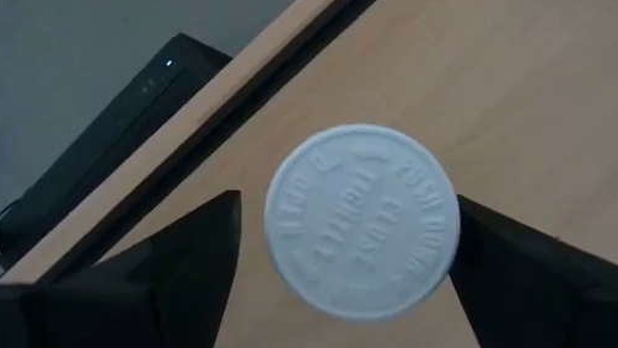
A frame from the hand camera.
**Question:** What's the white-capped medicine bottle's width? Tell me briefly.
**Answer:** The width across the white-capped medicine bottle works out to 0.040 metres.

